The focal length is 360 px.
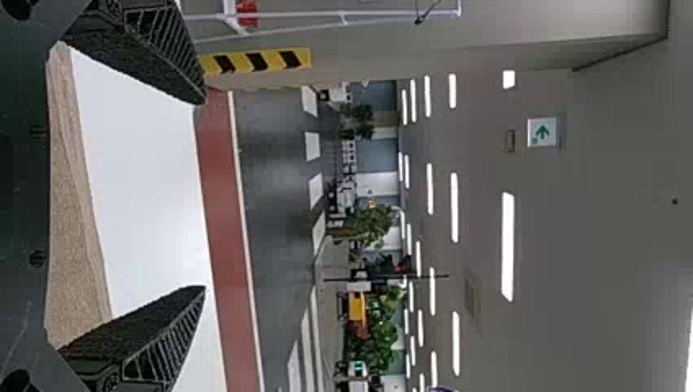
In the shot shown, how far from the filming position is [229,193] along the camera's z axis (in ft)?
9.64

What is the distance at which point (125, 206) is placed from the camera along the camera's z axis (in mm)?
402

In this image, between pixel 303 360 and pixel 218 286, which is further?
pixel 303 360

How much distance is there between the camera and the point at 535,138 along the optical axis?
2.88 meters

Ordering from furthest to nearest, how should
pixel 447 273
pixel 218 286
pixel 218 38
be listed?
pixel 447 273 > pixel 218 286 > pixel 218 38

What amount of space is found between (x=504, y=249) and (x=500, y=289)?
60.2cm

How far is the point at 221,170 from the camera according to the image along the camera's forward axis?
2.78 metres

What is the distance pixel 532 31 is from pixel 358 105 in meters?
9.98

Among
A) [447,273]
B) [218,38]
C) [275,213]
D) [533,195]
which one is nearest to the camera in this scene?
[218,38]

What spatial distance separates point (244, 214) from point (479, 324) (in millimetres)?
4028

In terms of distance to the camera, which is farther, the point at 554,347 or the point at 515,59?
the point at 554,347

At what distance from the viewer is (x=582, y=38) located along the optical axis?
1.88 metres

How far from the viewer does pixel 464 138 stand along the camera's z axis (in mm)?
5673

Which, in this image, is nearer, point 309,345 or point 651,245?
point 651,245

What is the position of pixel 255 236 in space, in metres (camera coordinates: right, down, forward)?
(-0.909, 0.416, 3.542)

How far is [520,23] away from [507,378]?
4126 mm

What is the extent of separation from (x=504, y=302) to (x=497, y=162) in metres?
1.73

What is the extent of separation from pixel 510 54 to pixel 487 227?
10.290 feet

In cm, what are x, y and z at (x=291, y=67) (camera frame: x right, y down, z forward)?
(-31.5, -72.9, 203.0)

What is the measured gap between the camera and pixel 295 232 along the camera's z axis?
5277 mm

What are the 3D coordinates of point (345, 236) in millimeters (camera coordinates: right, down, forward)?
(-26, 1045, 8923)

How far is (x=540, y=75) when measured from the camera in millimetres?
3193

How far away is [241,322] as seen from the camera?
9.957 ft
